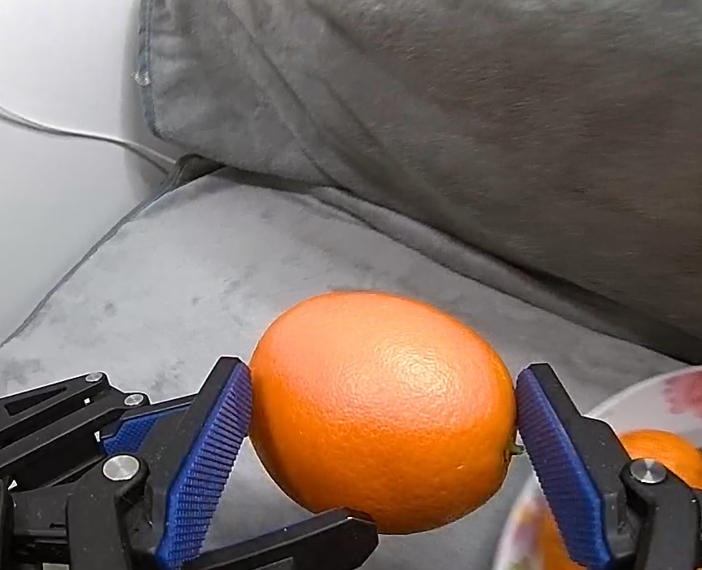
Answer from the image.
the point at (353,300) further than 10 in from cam No.
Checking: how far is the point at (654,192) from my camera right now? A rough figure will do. 6 in.
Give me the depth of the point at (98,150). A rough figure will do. 16 in.
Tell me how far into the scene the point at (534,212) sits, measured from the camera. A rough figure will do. 8 in.
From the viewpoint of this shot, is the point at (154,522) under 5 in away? Yes.
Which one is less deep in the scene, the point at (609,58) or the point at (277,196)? The point at (609,58).
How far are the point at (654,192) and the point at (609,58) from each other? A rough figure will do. 2 in.
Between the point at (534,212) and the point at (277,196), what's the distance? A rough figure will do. 9 in.
